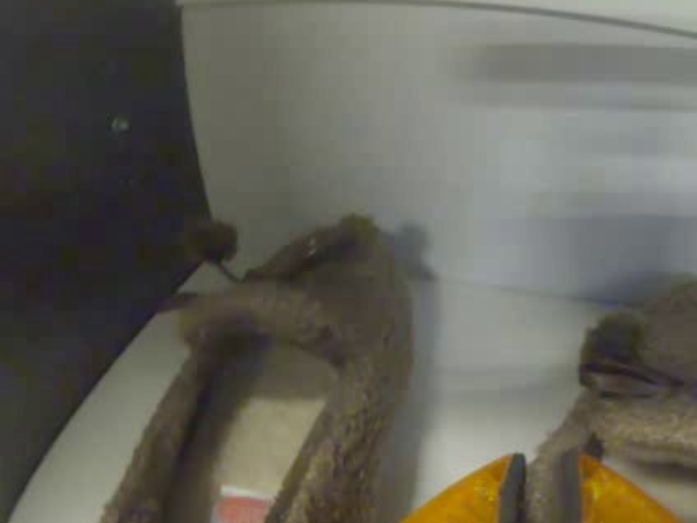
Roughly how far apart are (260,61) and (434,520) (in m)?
0.236

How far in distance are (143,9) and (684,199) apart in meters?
0.286

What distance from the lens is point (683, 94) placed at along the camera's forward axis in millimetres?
181

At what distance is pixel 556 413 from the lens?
20.6 cm

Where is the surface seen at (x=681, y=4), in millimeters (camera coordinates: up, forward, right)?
(119, 158, 119)

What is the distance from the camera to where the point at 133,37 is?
0.749ft

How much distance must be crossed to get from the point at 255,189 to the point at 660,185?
0.217m

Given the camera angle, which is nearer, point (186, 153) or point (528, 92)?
point (528, 92)

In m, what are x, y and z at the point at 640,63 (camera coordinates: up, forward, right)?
(0.095, 0.181, 0.111)

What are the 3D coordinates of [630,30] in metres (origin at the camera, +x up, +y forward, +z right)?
(0.108, 0.175, 0.103)

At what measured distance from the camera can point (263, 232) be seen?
33.0cm

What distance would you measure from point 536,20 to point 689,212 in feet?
0.413

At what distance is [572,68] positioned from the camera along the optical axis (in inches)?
7.69

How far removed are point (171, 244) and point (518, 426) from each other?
21.4cm

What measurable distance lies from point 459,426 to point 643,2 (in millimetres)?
211

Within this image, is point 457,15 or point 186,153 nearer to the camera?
point 457,15

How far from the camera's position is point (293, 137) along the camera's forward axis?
27.4cm

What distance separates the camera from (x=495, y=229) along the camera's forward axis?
26.4 cm

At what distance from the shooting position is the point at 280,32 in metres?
0.237

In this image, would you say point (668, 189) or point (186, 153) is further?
point (186, 153)

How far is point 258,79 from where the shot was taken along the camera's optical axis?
259mm
